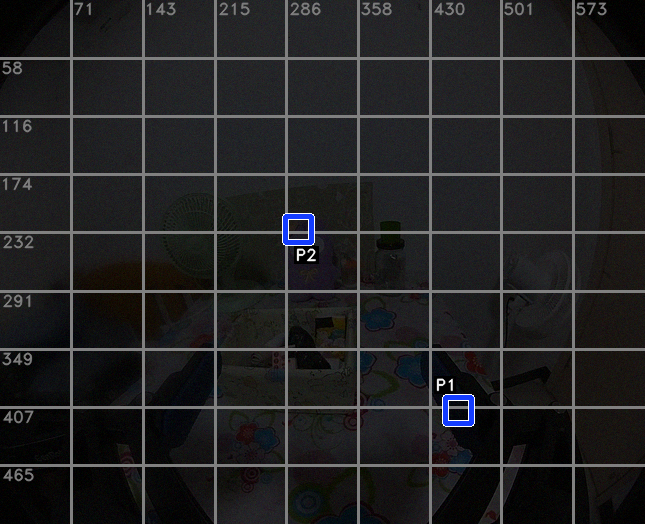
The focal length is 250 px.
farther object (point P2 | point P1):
Point P2.
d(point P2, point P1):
644mm.
